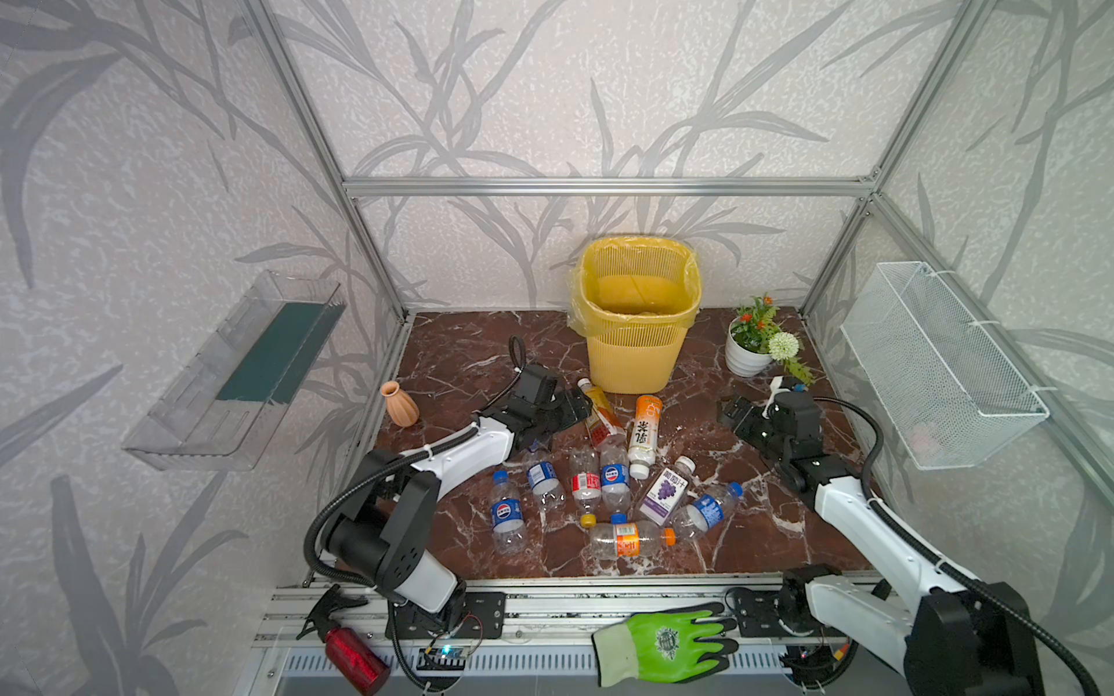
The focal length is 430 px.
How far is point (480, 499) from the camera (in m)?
0.887
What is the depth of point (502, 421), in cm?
65.5
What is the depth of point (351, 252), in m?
1.034
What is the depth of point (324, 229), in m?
0.930
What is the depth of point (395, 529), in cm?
44.5
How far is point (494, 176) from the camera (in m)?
0.965
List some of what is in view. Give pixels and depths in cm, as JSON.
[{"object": "white pot with flowers", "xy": [754, 341], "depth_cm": 105.5}, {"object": "small peach ribbed vase", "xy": [401, 408], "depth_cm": 93.7}]
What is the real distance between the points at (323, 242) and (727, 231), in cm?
94.1
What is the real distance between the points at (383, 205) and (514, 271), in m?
0.349
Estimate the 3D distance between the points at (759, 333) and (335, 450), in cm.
100.4
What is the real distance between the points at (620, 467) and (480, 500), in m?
0.298
